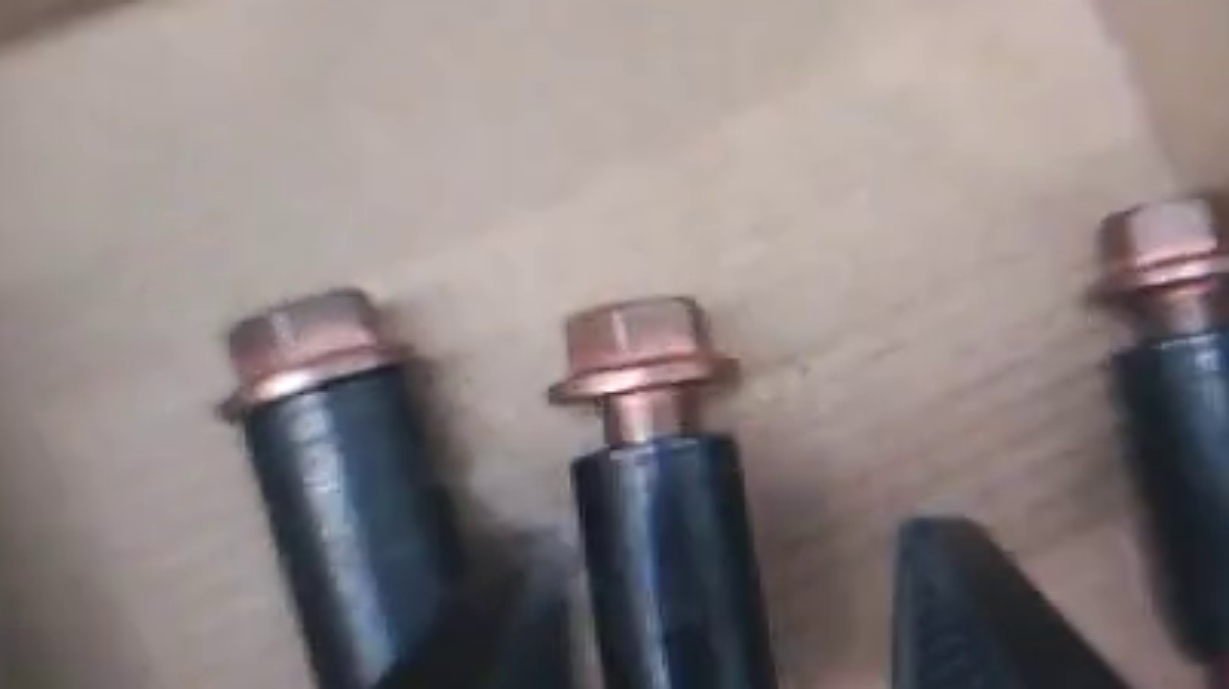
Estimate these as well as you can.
1. Estimate the physical length of the copper-coloured bolt at (314,341) from the picture. I need it in centimeters. Tell me briefly.
Maybe 1.5 cm.
2. Need depth of the copper-coloured bolt at (314,341) from the camera. I need it in centimeters. Tell me briefly.
Roughly 14.2 cm.
